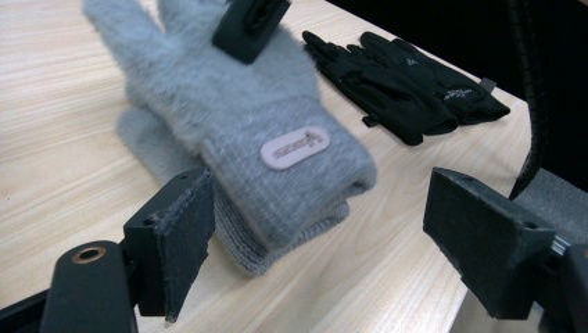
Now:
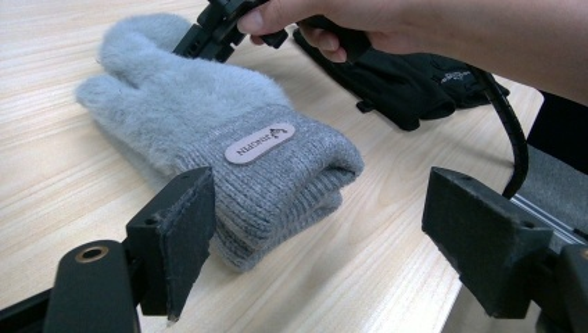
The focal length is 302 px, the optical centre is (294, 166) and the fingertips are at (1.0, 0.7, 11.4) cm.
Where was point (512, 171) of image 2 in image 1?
[513, 187]
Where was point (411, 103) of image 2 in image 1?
[414, 119]
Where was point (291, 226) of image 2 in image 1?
[301, 235]
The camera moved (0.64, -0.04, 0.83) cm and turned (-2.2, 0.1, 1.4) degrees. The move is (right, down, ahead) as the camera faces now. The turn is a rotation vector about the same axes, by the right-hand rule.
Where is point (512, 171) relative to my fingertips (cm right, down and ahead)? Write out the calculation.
Same point in image 1: (513, 187)
Lens distortion: small
With the camera's turn undone = (513, 187) rotated by (2.2, -0.1, -1.4) degrees = (512, 170)
Parallax in y = 170 - 171 = -1 px, too small to triangulate
Estimated depth ≈ 27.3 cm
Right of the camera ≈ 19.9 cm
Down from the camera ≈ 0.4 cm
From the fingertips = (right, down, depth) - fingertips = (19.9, 0.4, 27.3) - (1.0, 0.7, 11.4) = (18.9, -0.3, 15.9) cm
Between the fingers? no
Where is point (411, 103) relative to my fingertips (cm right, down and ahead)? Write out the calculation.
Same point in image 1: (414, 119)
Lens distortion: small
With the camera's turn undone = (414, 119) rotated by (2.2, -0.1, -1.4) degrees = (413, 104)
Parallax in x = 413 - 411 = 2 px, too small to triangulate
Estimated depth ≈ 29.6 cm
Right of the camera = (x - centre x) * depth / focal length = (411 - 294) * 29.6 / 302 = 11.5 cm
Down from the camera = (y - centre y) * depth / focal length = (103 - 166) * 29.6 / 302 = -6.2 cm
From the fingertips = (right, down, depth) - fingertips = (11.5, -6.2, 29.6) - (1.0, 0.7, 11.4) = (10.5, -6.9, 18.2) cm
Between the fingers? no
